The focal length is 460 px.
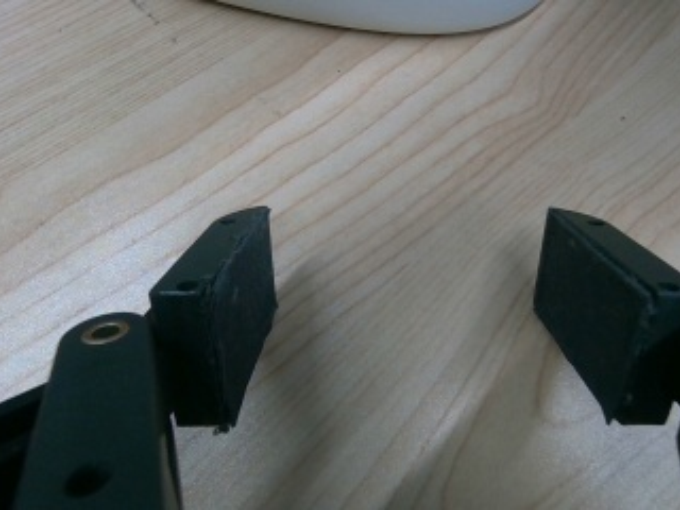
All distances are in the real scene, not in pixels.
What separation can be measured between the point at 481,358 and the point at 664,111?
0.094m

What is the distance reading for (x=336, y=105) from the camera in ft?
0.441

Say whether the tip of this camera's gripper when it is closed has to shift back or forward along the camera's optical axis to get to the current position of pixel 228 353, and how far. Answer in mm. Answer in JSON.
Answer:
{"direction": "back", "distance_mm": 37}

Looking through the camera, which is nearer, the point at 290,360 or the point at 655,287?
the point at 655,287

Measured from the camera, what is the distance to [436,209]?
0.117 meters

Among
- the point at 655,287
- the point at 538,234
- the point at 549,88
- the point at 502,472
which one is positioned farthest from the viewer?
the point at 549,88

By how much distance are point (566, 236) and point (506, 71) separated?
7.7cm

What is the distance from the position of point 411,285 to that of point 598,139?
7.0cm

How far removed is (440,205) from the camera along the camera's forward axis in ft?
0.387

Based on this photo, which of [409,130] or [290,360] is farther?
[409,130]

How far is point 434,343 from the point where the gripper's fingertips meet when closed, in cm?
2.0

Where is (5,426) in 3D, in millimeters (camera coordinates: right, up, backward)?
(-44, -23, -64)

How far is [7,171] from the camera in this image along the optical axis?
131mm

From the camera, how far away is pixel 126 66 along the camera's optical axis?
145 millimetres

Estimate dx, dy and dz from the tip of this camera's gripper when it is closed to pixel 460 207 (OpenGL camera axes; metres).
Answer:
(0.012, 0.014, -0.007)

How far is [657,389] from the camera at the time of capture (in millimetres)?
63

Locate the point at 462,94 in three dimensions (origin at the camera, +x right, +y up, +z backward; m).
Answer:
(0.036, 0.047, -0.133)

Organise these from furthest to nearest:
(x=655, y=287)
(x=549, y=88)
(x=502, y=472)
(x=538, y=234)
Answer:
(x=549, y=88)
(x=538, y=234)
(x=502, y=472)
(x=655, y=287)

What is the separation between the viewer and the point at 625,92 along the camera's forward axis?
0.429ft

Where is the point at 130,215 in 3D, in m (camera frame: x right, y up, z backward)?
(-0.053, 0.010, -0.122)

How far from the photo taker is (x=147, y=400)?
0.186 feet

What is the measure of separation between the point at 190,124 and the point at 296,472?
97 millimetres

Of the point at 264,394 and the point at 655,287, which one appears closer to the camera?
the point at 655,287

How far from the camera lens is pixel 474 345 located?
0.102 metres

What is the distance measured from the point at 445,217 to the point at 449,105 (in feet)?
0.124

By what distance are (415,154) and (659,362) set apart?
0.081 m

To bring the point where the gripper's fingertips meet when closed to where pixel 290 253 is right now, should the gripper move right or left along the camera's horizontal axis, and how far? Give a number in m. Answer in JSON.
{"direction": "left", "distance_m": 0.031}
